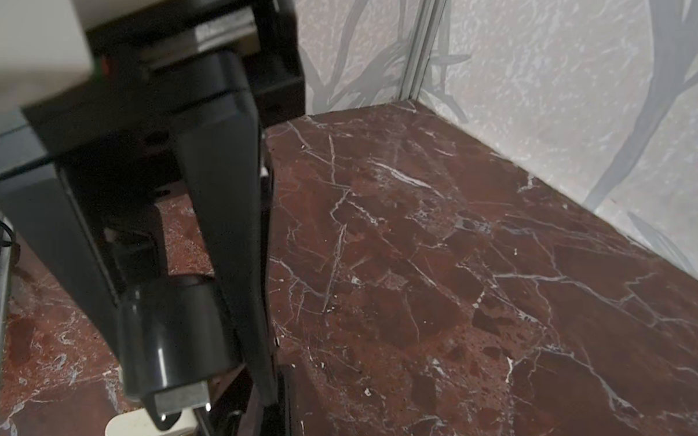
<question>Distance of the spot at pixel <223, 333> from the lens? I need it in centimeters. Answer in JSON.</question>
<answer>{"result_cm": 9.1}</answer>
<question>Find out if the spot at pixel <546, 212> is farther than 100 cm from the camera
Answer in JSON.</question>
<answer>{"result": false}</answer>
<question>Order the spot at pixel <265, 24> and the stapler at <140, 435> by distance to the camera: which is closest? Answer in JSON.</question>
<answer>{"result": "spot at pixel <265, 24>"}</answer>
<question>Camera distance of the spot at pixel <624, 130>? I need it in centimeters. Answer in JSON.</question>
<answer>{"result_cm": 61.4}</answer>
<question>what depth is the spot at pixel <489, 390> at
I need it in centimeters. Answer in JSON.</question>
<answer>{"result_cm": 36.0}</answer>
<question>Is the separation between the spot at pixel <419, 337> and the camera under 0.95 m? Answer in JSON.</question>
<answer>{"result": true}</answer>
